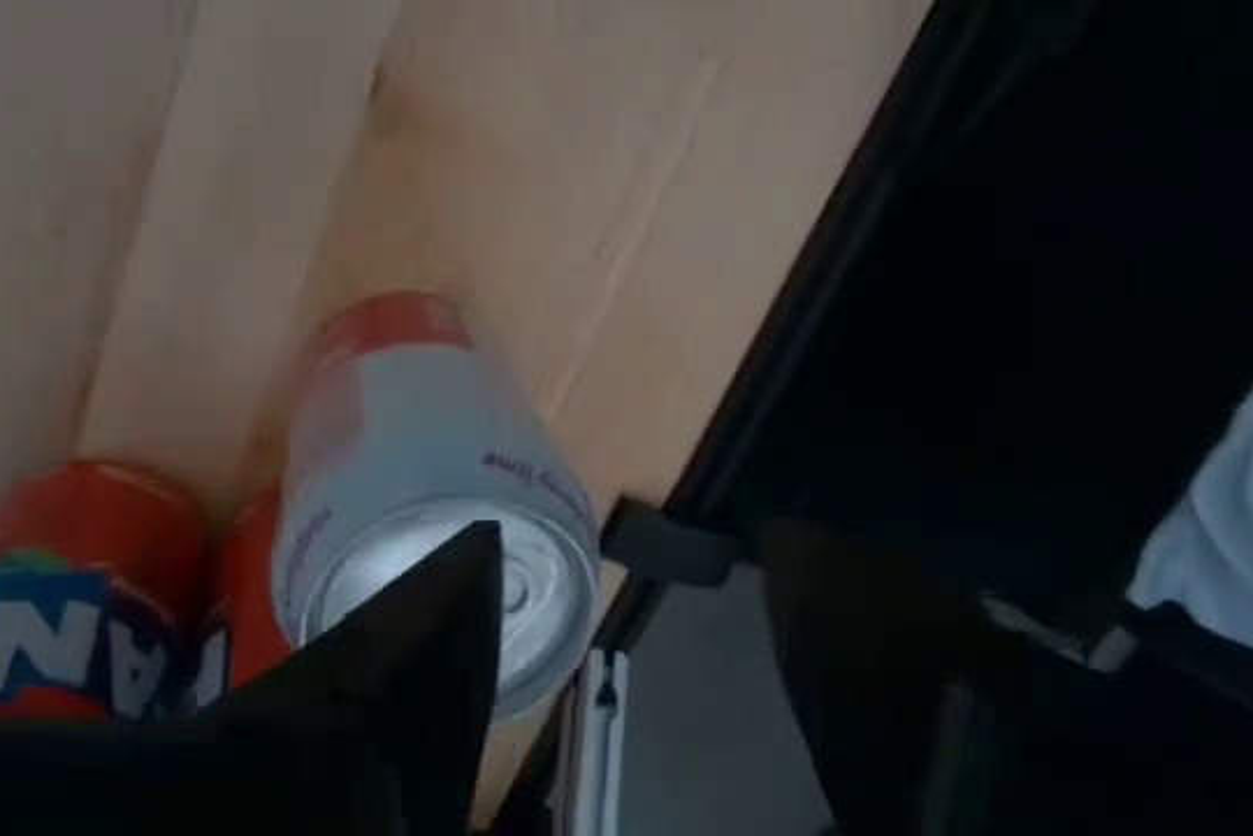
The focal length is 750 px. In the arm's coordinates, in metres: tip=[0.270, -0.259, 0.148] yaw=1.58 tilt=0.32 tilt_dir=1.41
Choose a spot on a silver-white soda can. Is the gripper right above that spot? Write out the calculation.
Silver-white soda can: at (416, 523)
Spot straight below the gripper: (534, 435)
Offset right in the picture: about -0.026 m
Offset up in the picture: about -0.005 m
Picture right, in the arm's axes = (cos(yaw), sin(yaw)) = (cos(1.58), sin(1.58)) = (-0.009, 1.000)
Picture up, in the arm's axes = (-sin(yaw), cos(yaw)) = (-1.000, -0.009)
Move = offset right * picture right + offset up * picture up = -0.026 * (-0.009, 1.000) + (-0.005) * (-1.000, -0.009) = (0.005, -0.026) m
New position = tip + move = (0.270, -0.259) + (0.005, -0.026) = (0.275, -0.285) m
Distance to move = sqrt(0.005^2 + (-0.026)^2) = 0.026 m
Lined up (within 0.02 m)? 0.026 >= 0.02, so no
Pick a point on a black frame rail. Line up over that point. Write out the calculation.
Black frame rail: at (745, 409)
Spot straight below the gripper: (534, 435)
Offset right in the picture: about 0.112 m
Offset up in the picture: about -0.045 m (measured in the arm's xy plane; from this camera angle, the point appears above the landing spot)
Picture right, in the arm's axes = (cos(yaw), sin(yaw)) = (cos(1.58), sin(1.58)) = (-0.009, 1.000)
Picture up, in the arm's axes = (-sin(yaw), cos(yaw)) = (-1.000, -0.009)
Move = offset right * picture right + offset up * picture up = 0.112 * (-0.009, 1.000) + (-0.045) * (-1.000, -0.009) = (0.044, 0.112) m
New position = tip + move = (0.270, -0.259) + (0.044, 0.112) = (0.314, -0.147) m
Distance to move = sqrt(0.044^2 + 0.112^2) = 0.120 m
Lined up to begin with (within 0.02 m)? 0.120 >= 0.02, so no
